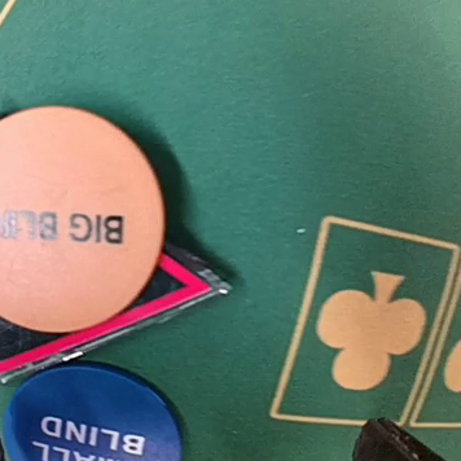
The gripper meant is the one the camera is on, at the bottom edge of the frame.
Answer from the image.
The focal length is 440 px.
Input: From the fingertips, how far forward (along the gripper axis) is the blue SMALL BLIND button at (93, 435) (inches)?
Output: 0.4 in ahead.
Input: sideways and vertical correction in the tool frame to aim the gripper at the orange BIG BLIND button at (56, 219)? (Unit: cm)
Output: Go 2.6 cm left and 5.2 cm up.
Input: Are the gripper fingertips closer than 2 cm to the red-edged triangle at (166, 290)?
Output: No
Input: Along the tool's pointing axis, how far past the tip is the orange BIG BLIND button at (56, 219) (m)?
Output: 0.018 m from the fingertips.
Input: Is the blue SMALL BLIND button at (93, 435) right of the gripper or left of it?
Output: Hmm, left.
